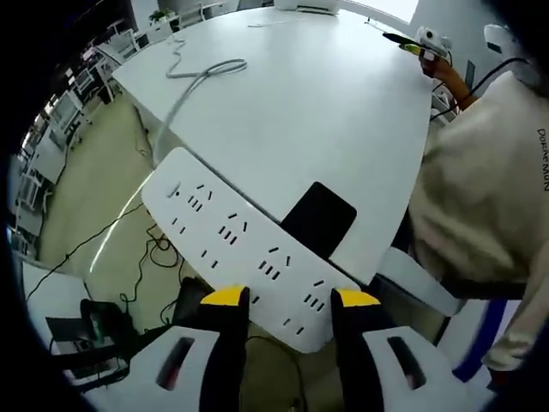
please estimate depth for the surface at (276, 359) 0.682 metres
Which is farther out, the surface at (156, 264) or the surface at (316, 88)? The surface at (156, 264)
Which is the more distant of the surface at (262, 305) and the surface at (186, 292)? The surface at (186, 292)
From the surface at (156, 264), how far is the surface at (316, 88)? 1.084 metres
